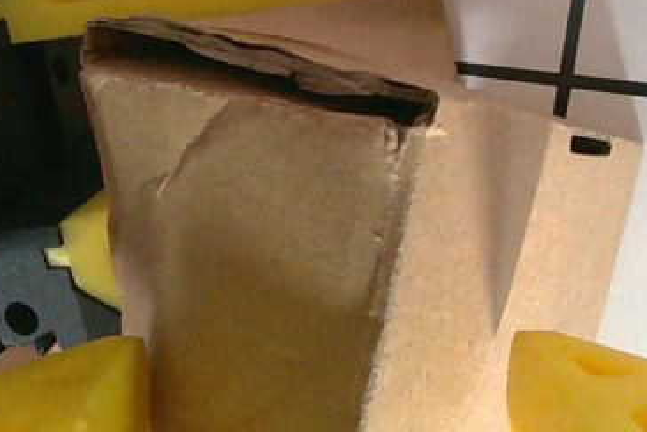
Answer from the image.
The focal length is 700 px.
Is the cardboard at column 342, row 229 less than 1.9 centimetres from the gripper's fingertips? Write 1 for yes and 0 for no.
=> 0
